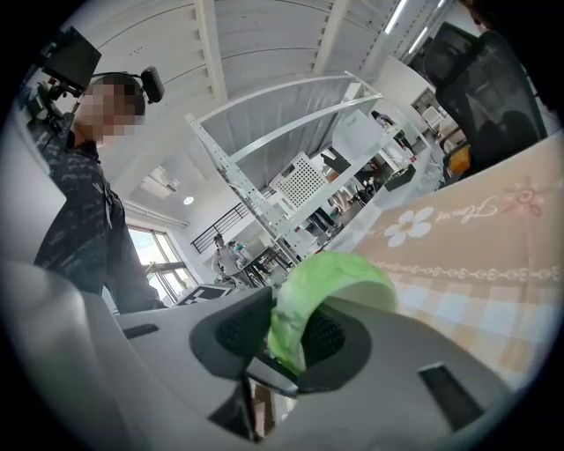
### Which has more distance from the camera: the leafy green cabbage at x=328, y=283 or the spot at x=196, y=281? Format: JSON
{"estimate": "spot at x=196, y=281"}

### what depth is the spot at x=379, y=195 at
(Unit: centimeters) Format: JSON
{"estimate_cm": 116.5}

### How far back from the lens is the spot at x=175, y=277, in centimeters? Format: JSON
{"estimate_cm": 383.3}

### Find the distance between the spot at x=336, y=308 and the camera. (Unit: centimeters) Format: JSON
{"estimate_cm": 6.9}

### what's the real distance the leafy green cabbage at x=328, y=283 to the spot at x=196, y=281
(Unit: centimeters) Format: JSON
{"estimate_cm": 638.9}

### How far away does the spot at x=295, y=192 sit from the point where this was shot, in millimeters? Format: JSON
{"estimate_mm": 659}

